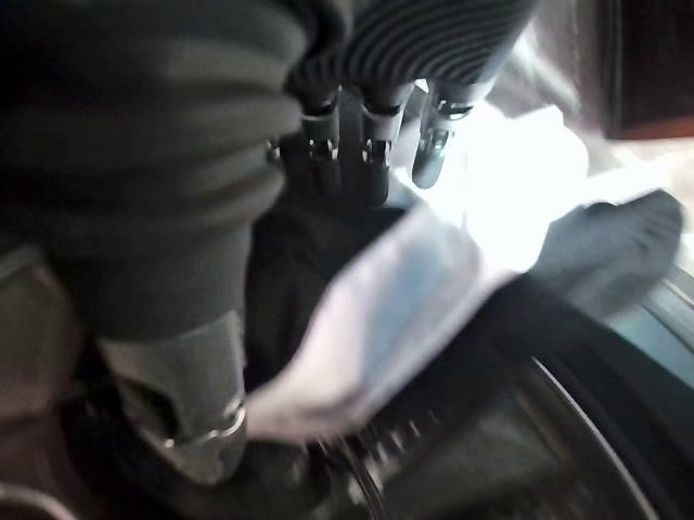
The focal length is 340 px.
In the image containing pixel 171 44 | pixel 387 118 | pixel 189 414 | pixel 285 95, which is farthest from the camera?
pixel 387 118

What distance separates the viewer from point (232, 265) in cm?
7.0

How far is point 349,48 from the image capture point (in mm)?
70

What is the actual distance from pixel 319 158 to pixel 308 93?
54 mm

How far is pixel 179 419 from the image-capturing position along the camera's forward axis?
0.09 metres

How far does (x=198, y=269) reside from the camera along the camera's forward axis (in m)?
0.06

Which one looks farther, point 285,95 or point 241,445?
point 241,445

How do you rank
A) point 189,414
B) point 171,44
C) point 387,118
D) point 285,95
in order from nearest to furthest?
point 171,44, point 285,95, point 189,414, point 387,118

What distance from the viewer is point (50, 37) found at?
0.04m

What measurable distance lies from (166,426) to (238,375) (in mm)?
22

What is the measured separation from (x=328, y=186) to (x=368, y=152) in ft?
0.08

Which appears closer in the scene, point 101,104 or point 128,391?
point 101,104

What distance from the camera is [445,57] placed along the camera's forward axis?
2.97 inches

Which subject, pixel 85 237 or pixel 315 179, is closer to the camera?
pixel 85 237

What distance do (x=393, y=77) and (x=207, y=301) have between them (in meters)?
0.07

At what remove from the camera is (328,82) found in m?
0.09

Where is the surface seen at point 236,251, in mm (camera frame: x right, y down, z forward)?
(-19, -5, 69)

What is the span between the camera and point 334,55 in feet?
0.23

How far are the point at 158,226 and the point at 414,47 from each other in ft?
0.20

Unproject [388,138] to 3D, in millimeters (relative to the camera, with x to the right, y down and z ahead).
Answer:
(24, -57, 142)

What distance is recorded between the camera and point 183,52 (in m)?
0.04

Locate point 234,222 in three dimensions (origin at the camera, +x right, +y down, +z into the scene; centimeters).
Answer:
(-1.8, -1.0, 6.3)

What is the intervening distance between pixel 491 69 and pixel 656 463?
0.772ft
